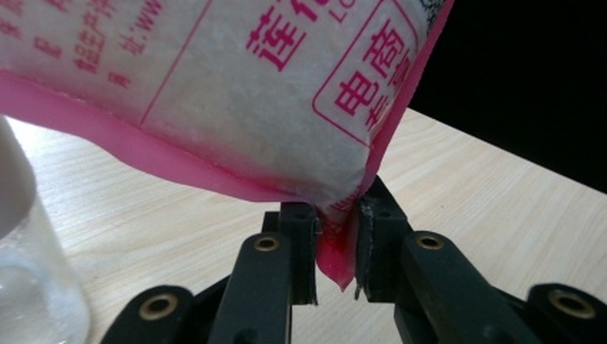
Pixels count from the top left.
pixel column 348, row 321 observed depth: 143 mm
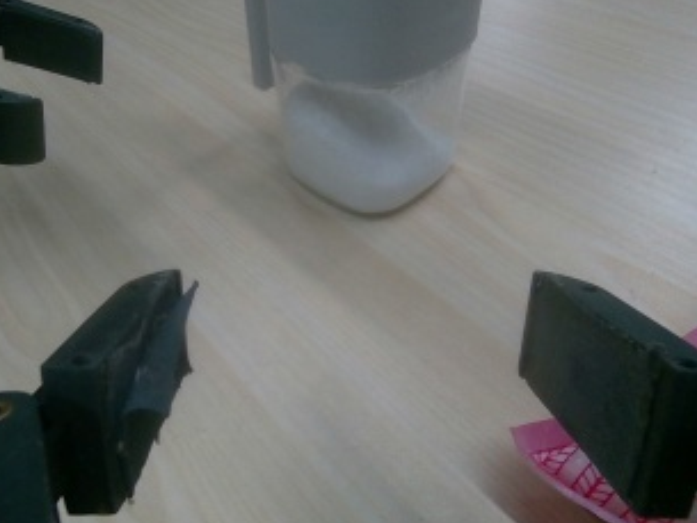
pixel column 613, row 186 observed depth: 248 mm
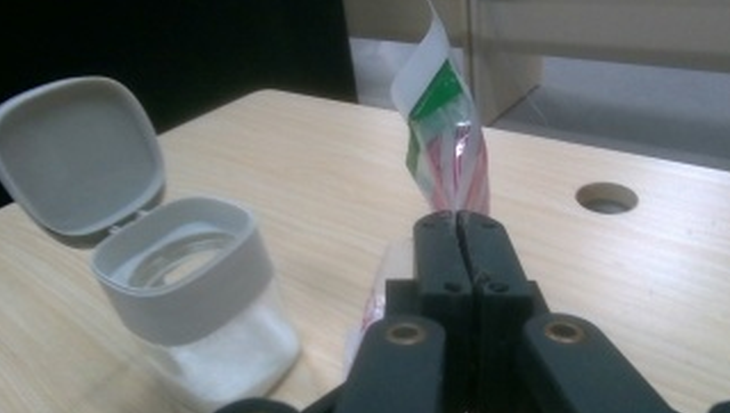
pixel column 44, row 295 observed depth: 422 mm
